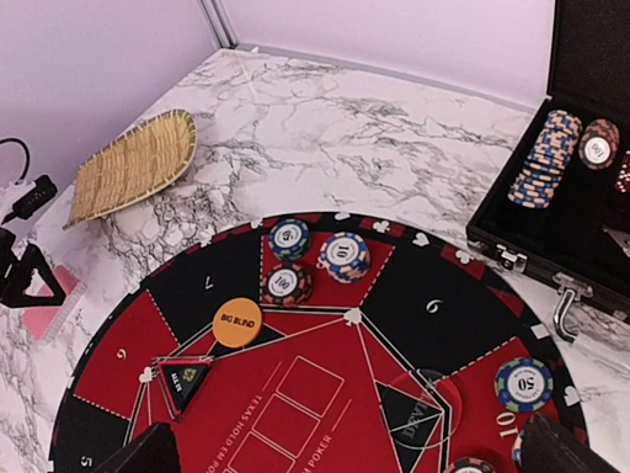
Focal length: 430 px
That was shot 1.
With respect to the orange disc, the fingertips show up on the right side of the frame.
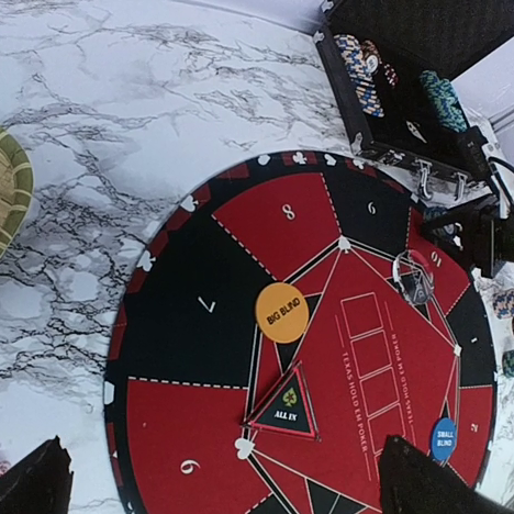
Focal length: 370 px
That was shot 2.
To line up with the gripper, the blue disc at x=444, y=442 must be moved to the left in this image.
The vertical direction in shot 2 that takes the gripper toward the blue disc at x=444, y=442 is down.
